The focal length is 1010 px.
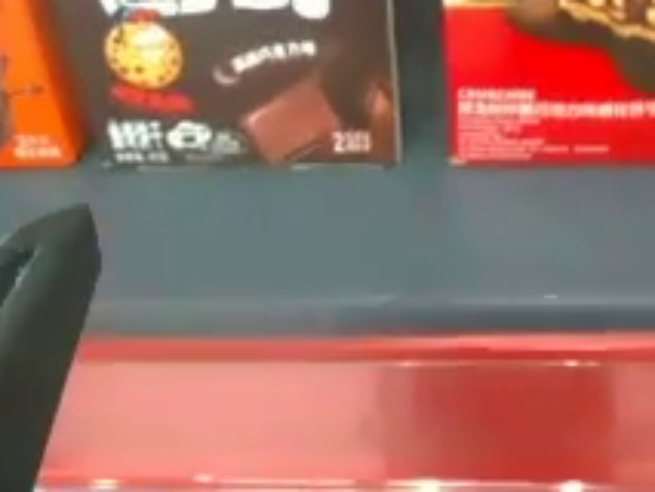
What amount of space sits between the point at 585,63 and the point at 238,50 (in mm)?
92

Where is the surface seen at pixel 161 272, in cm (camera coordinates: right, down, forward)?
(-4.2, 0.7, 26.9)

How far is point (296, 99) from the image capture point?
0.944 feet

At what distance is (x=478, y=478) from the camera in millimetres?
248

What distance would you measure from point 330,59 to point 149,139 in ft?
0.200

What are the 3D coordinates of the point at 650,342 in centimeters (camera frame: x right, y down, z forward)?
(7.6, 2.3, 23.3)

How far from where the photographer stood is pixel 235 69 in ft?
0.931

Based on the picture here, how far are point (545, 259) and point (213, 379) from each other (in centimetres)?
8.8

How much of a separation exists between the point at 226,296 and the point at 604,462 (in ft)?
0.333

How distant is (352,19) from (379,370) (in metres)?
0.093

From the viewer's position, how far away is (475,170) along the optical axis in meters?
0.292

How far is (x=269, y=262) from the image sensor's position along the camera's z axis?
0.875 feet

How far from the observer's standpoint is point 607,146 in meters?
0.282

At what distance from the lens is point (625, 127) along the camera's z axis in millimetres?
278

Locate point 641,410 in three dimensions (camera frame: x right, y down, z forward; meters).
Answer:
(0.074, 0.039, 0.236)

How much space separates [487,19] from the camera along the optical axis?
10.41 inches

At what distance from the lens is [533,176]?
0.940 feet
